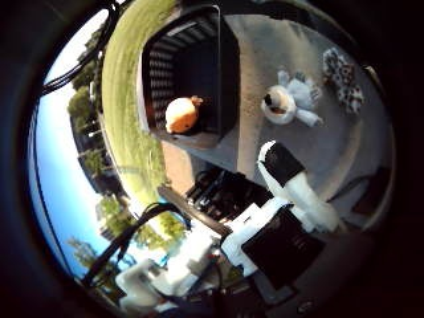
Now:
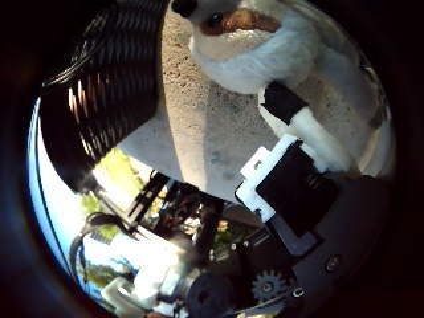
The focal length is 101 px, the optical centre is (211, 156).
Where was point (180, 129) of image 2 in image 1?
[245, 136]
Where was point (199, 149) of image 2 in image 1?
[253, 146]
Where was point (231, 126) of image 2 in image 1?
[270, 134]
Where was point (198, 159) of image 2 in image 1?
[251, 153]
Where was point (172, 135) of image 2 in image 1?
[239, 139]
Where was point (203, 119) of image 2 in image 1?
[258, 131]
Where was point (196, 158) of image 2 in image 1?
[250, 152]
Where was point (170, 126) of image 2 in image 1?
[239, 134]
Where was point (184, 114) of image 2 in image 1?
[248, 128]
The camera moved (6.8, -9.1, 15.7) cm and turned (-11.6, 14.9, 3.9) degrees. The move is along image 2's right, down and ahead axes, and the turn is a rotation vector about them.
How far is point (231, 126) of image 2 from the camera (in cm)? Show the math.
In image 1: (270, 134)
Lens distortion: too large to triangulate
Estimated depth ~ 12.3 cm
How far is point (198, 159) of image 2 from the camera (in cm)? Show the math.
In image 1: (251, 153)
Lens distortion: small
With the camera's turn undone = (251, 153) rotated by (11.6, -14.9, -3.9) degrees = (223, 131)
Disparity in y = 131 - 159 = -28 px
Pixels from centre = 131 - 156 = -25 px
Depth = (focal length * move down - pixels from centre * move ahead) / disparity = (101 * (-9.1) - (-25) * 15.7) / (-28) = (-919.1 - (-392.5)) / (-28) = -526.6 / (-28) = 18.8 cm
